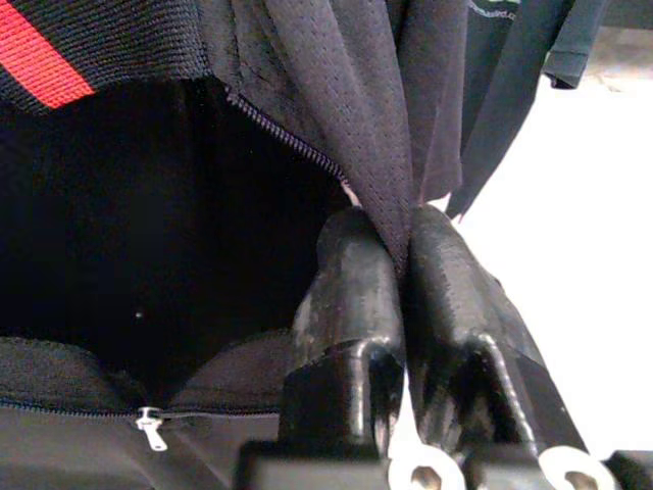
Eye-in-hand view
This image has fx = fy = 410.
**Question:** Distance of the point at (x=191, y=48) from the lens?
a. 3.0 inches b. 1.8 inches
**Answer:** a

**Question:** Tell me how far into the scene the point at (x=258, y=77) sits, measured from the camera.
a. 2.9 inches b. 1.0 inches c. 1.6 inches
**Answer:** a

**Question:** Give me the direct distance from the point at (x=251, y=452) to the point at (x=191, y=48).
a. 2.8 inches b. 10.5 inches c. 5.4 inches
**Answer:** a

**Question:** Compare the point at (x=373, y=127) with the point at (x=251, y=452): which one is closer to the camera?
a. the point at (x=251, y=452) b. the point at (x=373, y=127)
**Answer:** a

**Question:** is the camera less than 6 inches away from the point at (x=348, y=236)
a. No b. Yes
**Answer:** b

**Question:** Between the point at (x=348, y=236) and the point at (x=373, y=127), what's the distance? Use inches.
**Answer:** 0.8 inches.

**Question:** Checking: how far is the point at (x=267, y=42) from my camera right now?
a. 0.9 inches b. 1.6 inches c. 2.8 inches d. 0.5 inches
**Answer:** c

